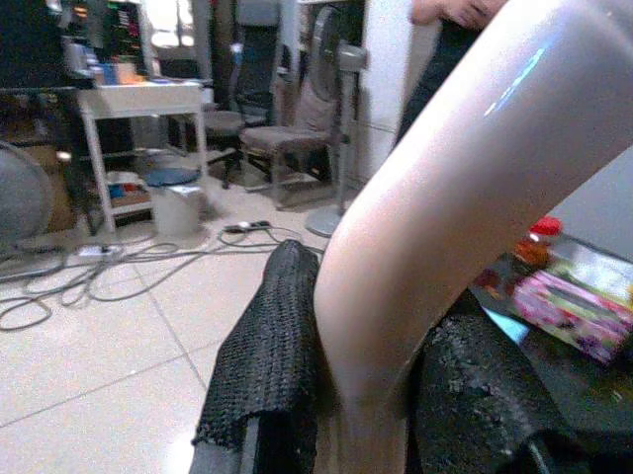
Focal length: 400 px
Depth estimate for the dustpan handle @ x=445, y=187, please.
5.7 cm
Tell me if the point at x=453, y=269 is beyond 10 cm from the camera.
No
So how far away from us is the point at x=381, y=206 in this picture?
6.1 cm
Next, the distance between the dustpan handle @ x=445, y=187 and the point at x=380, y=311.
2.1 cm
